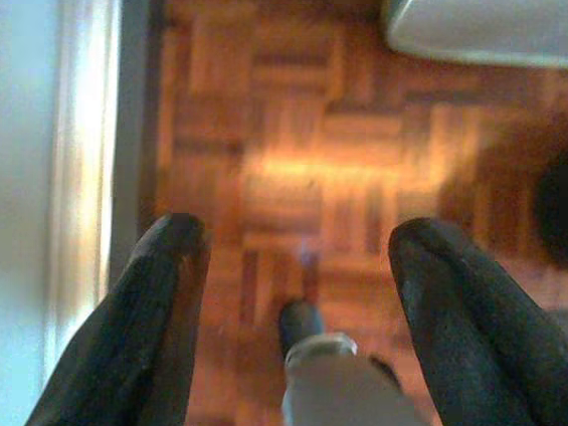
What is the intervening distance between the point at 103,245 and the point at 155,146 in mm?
183

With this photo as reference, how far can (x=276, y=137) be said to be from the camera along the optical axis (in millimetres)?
661

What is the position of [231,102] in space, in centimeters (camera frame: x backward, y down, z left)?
(-66.3, -18.0, 8.6)

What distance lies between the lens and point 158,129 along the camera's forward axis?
25.98 inches

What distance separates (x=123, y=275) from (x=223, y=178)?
0.596 metres

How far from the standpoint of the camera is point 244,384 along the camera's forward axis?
25.59 inches

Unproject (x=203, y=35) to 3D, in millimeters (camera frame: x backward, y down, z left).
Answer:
(-663, -293, 133)

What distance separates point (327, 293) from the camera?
2.141ft

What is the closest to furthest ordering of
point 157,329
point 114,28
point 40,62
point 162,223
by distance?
point 157,329, point 162,223, point 40,62, point 114,28

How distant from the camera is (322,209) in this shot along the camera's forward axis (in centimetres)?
65.8

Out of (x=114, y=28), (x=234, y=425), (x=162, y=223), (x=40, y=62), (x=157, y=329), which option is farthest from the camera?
(x=234, y=425)

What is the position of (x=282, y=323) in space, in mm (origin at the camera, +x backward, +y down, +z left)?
(-608, 165, 2)

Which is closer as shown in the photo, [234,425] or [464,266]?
[464,266]

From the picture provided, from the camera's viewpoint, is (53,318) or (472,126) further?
(472,126)

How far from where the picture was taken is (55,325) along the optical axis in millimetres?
522

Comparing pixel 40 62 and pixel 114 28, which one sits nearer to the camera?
pixel 40 62

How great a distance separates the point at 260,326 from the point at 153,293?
0.612 m

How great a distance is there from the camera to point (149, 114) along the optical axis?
24.94 inches

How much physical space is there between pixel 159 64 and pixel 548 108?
0.639m

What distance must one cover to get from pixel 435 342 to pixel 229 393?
0.643 m

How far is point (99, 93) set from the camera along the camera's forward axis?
0.565m

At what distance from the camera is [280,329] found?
2.001 ft

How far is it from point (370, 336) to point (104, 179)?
471mm
